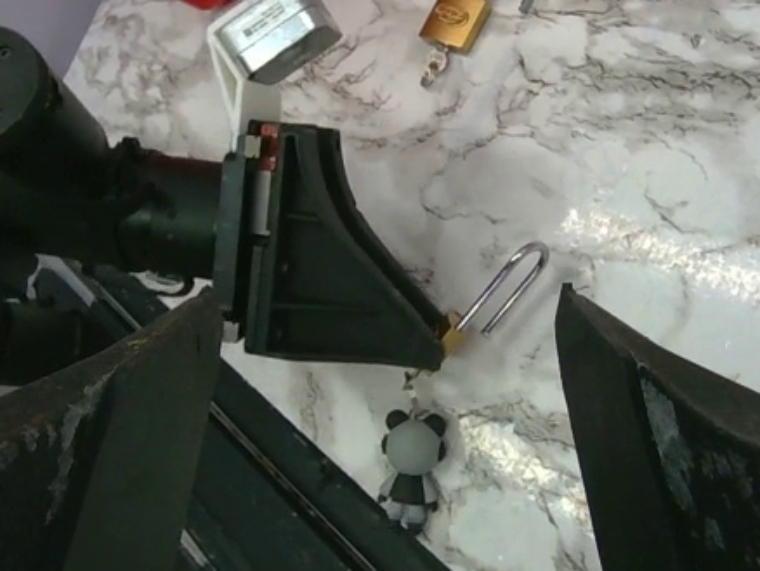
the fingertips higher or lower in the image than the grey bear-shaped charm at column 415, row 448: higher
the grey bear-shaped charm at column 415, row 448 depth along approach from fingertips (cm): 5
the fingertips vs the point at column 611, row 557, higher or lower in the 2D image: higher
